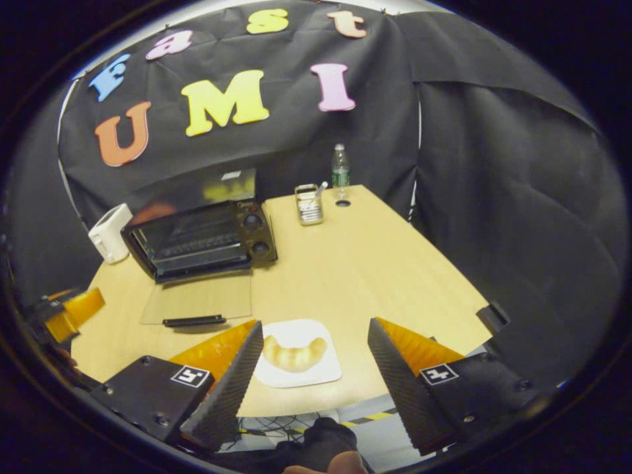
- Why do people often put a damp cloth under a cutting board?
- It keeps the board from sliding around while they chop.
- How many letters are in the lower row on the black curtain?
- There are three letters in the lower row.
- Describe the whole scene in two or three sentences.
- A light wooden table stands in front of black curtains decorated with colorful letters. On the table are a small oven with its door open, a bottle and a white plate holding a crescent-shaped pastry. Two dark gripper fingers reach in from the bottom of the view.
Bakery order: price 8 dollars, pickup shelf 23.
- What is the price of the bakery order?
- 8 dollars
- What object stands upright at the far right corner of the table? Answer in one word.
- Bottle
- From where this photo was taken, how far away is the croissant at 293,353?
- It's roughly 29.7 cm from the lens.
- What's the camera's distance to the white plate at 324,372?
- About 26.7 cm from the camera.
